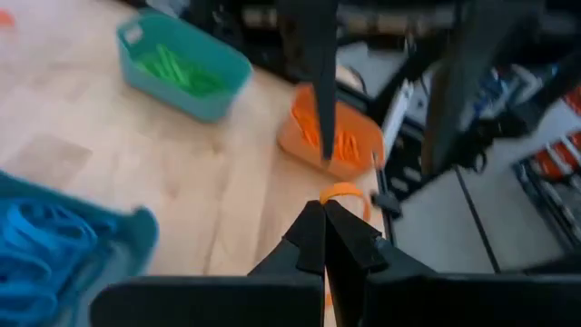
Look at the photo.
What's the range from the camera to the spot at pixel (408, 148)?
0.633 m

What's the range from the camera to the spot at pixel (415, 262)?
0.063 m

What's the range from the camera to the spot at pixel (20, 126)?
0.277 m

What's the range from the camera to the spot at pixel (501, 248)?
2.125 m

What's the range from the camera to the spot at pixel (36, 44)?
0.342 m

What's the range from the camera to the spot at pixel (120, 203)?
0.278 m

